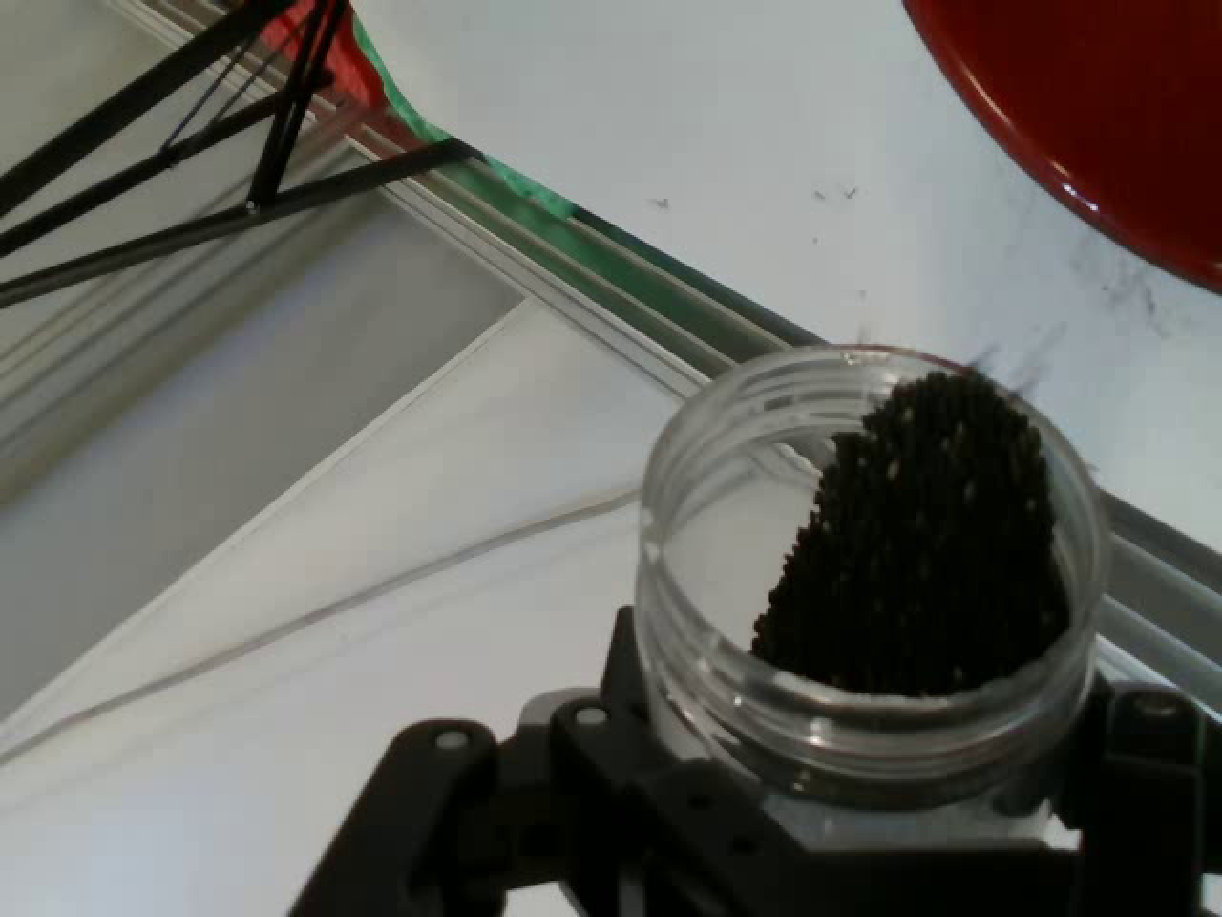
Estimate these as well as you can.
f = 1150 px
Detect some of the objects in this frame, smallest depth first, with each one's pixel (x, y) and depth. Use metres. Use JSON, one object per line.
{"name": "red plate", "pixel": [1114, 107], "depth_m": 0.237}
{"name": "black metal stand", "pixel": [287, 109], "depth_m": 0.812}
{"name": "green plastic bag", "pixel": [403, 109], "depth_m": 0.982}
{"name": "red plastic bag", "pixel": [356, 77], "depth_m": 1.036}

